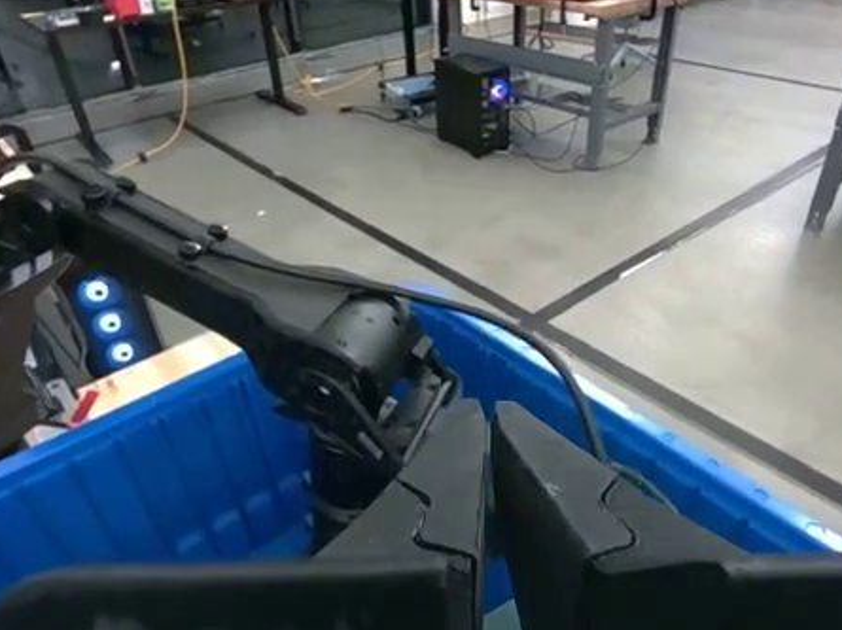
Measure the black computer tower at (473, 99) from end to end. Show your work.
Physical span ~ 55.9 cm
Edge pixels: (473, 55), (473, 154)
Span in pixels = 154 - 55 = 99 px
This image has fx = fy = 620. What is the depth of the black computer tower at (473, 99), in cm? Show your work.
Distance = focal length * physical span / span in pixels = 620 * 55.9 / 99 = 350.1 cm
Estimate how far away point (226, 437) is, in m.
0.494
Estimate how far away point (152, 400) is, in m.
0.456
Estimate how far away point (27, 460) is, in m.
0.408
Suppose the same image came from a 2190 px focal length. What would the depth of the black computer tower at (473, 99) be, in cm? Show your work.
Distance = focal length * physical span / span in pixels = 2190 * 55.9 / 99 = 1236.6 cm
